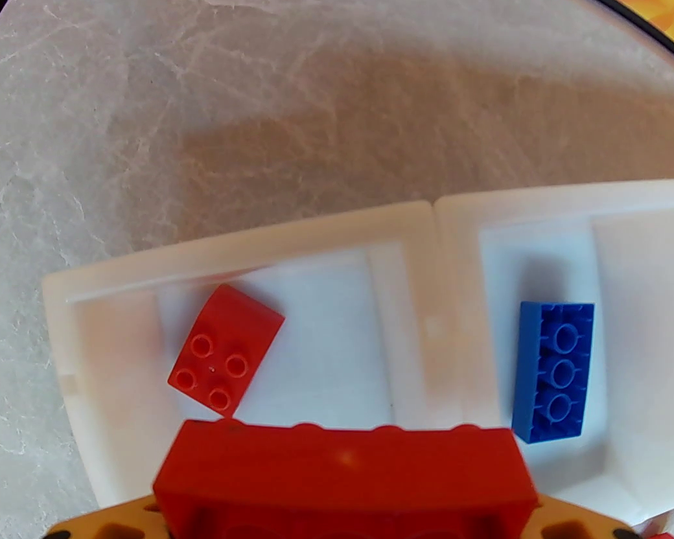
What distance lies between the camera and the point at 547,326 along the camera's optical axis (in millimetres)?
178

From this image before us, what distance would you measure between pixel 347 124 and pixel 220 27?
89 mm

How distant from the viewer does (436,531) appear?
0.195ft

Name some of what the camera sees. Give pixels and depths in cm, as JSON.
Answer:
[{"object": "small red lego", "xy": [222, 347], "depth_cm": 17.2}, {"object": "long red lego", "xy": [345, 480], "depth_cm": 6.2}, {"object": "blue lego", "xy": [552, 374], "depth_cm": 17.3}]

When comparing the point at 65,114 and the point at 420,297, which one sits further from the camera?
the point at 65,114

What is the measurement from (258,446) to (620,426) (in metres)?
0.210

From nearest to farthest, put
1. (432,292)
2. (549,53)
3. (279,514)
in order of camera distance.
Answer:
(279,514)
(432,292)
(549,53)

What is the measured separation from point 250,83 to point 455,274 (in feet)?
0.463

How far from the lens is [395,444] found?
7.0cm

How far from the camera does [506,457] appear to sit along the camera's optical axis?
0.216 feet

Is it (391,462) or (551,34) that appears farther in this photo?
(551,34)

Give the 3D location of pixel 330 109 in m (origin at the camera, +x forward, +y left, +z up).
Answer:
(0.197, 0.003, 0.076)

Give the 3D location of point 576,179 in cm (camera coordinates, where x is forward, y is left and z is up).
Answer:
(20.2, -12.8, 4.9)

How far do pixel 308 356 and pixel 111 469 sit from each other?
0.332ft

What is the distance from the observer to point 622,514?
0.158 meters

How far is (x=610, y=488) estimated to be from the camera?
0.590 feet

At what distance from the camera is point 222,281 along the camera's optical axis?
191mm

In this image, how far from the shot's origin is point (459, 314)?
120mm
